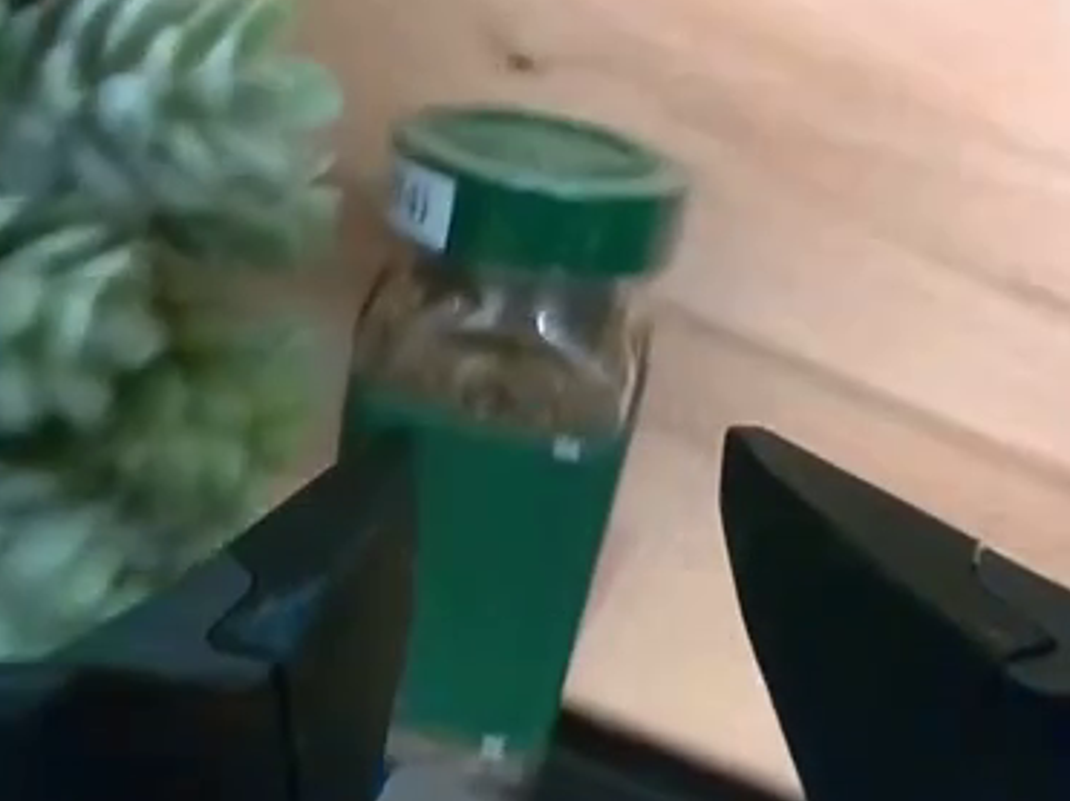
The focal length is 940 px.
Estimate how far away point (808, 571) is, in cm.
8.7
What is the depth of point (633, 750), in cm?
21.9
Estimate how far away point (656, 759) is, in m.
0.220
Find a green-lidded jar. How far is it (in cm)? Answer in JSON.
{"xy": [535, 203], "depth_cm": 12.1}
